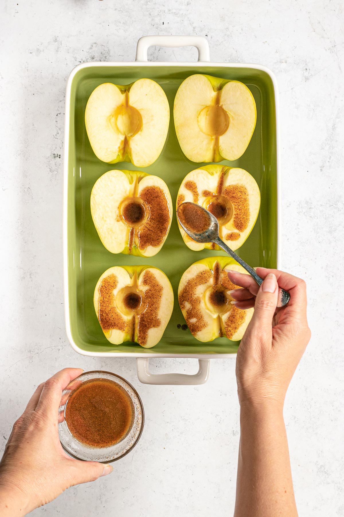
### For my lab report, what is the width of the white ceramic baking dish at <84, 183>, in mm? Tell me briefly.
Edge to edge, the white ceramic baking dish at <84, 183> spans 222 millimetres.

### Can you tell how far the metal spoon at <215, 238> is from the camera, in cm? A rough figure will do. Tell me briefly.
In this image, the depth of the metal spoon at <215, 238> is roughly 48 centimetres.

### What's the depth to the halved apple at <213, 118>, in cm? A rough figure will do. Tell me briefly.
The halved apple at <213, 118> sits 52 centimetres from the camera.

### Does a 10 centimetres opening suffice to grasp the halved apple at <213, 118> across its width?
Yes.

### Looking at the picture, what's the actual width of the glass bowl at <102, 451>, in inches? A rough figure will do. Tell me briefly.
For the glass bowl at <102, 451>, the width is 3 inches.

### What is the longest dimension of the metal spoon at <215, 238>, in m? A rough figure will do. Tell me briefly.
The span of the metal spoon at <215, 238> along its longest direction is 0.14 metres.

